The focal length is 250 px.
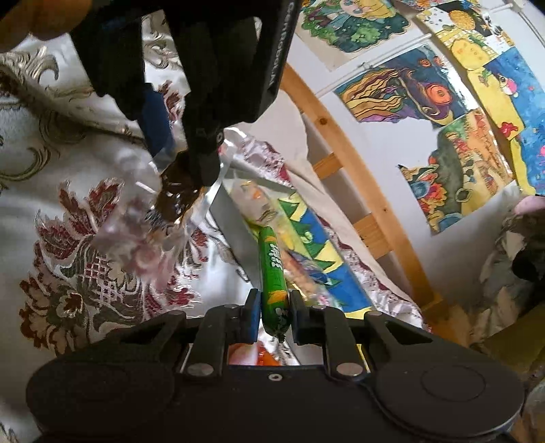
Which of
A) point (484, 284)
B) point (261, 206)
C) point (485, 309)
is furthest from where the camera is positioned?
point (484, 284)

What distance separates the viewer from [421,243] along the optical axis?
672 millimetres

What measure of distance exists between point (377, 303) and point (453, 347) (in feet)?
1.601

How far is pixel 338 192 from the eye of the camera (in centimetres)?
65.8

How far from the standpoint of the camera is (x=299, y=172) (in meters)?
0.559

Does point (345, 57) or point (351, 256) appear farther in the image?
point (345, 57)

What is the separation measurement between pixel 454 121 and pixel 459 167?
0.142 m

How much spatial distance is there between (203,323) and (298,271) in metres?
0.202

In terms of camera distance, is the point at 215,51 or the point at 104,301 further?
the point at 104,301

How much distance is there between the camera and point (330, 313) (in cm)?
9.1

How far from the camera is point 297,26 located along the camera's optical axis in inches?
24.34

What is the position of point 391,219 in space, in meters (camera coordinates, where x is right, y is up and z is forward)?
(0.307, 0.042, 0.626)

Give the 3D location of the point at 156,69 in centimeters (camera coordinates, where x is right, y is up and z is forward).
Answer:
(-16.7, 23.1, 27.1)

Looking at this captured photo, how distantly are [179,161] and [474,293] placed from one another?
2.588 ft

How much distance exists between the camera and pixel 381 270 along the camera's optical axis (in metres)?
0.595

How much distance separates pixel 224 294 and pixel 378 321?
169 mm

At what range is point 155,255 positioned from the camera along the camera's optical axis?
0.186 m

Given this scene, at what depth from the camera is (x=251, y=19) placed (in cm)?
6.4

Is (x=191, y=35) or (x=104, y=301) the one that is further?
(x=104, y=301)

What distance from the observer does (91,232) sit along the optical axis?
0.150 m

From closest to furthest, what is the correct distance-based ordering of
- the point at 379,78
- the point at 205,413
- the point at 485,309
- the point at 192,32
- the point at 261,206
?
the point at 205,413 → the point at 192,32 → the point at 261,206 → the point at 485,309 → the point at 379,78

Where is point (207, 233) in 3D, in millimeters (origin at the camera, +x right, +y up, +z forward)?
(-72, 2, 265)

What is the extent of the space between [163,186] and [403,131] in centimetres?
70.7
